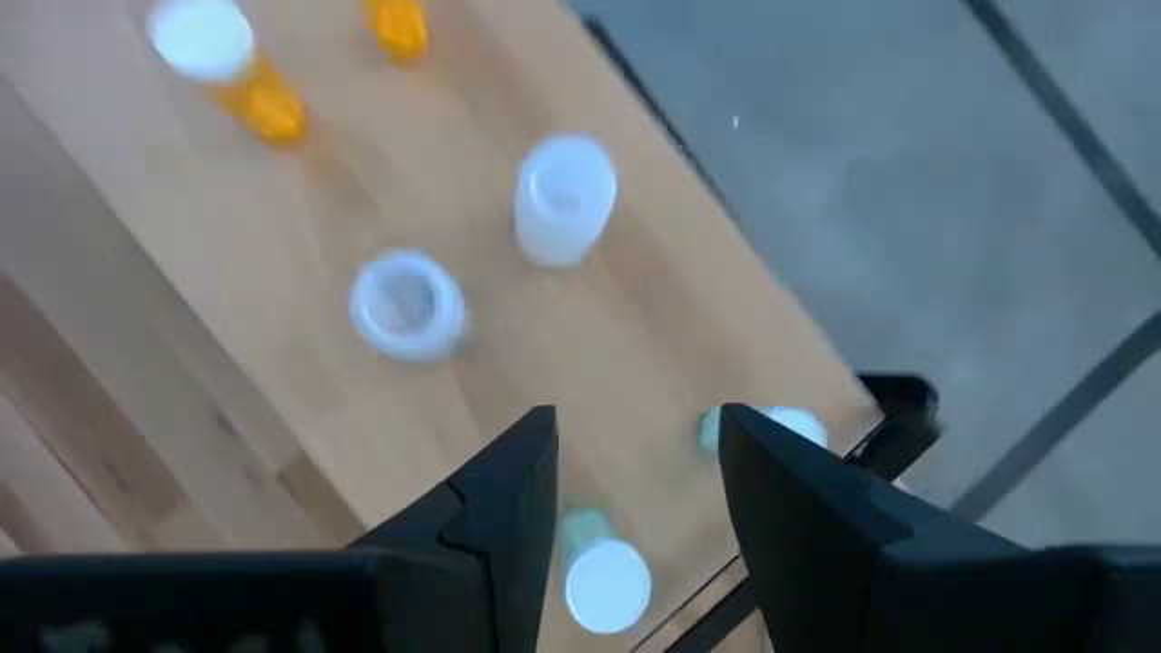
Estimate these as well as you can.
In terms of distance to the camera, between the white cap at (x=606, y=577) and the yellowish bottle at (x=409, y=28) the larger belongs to the yellowish bottle.
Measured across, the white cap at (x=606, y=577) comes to 2.8cm.
